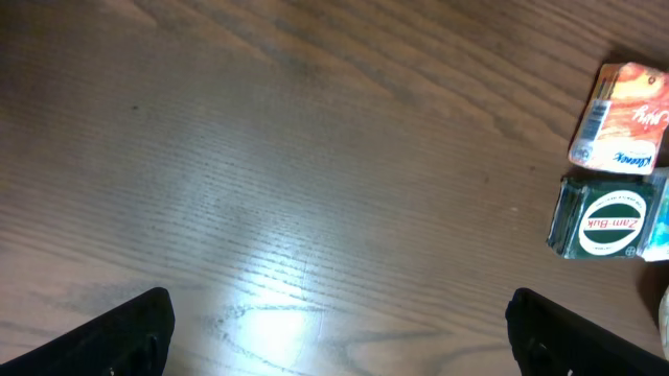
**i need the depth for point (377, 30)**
Point (377, 30) is at a depth of 22.9 cm.

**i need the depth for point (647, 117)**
Point (647, 117) is at a depth of 23.3 cm.

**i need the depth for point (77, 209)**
Point (77, 209) is at a depth of 24.8 cm.

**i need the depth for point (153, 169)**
Point (153, 169) is at a depth of 24.4 cm.

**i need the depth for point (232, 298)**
Point (232, 298) is at a depth of 28.2 cm.

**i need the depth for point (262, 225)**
Point (262, 225) is at a depth of 26.4 cm.

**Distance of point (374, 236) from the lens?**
The distance from the camera to point (374, 236) comes out to 27.6 cm.

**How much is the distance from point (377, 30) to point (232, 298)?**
In the real scene, point (377, 30) and point (232, 298) are separated by 23.5 cm, point to point.

